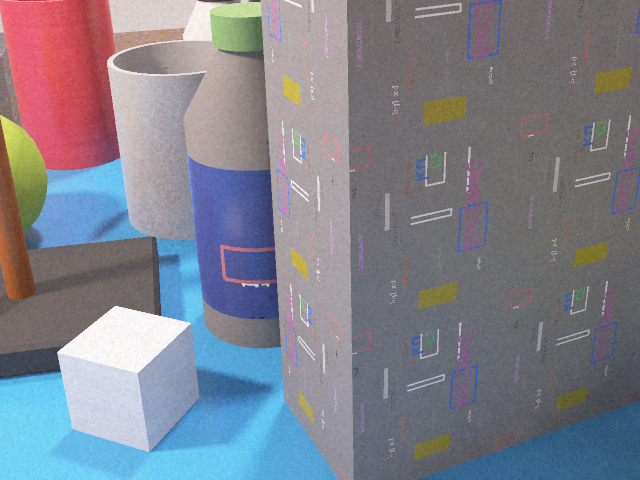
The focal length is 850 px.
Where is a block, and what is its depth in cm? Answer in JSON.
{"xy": [130, 377], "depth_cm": 29.9}
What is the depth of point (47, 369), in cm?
35.7
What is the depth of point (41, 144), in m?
0.566
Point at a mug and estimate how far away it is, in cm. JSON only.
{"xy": [63, 78], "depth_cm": 54.4}
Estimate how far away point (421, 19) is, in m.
0.222
